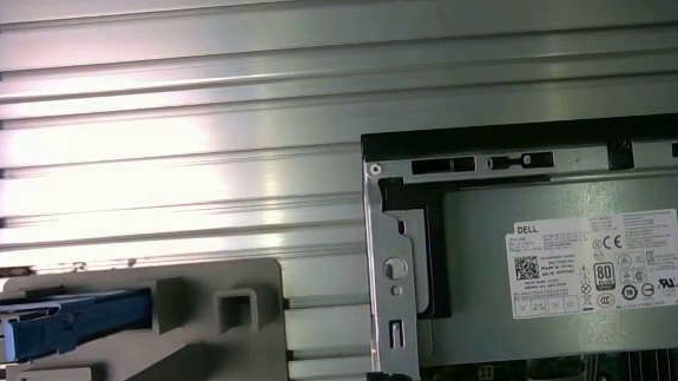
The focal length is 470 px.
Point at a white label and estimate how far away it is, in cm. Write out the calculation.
Pixel: (571, 265)
Opposite edges: (591, 217), (600, 312)
Size in the image = sqrt((600 - 591)^2 + (312 - 217)^2) = 95 px
Physical size ≈ 4.2 cm
Depth = focal length * physical size / size in the image = 470 * 4.2 / 95 = 20.8 cm
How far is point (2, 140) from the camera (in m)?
0.373
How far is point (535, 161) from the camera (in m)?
0.197
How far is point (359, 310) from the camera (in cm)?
36.2
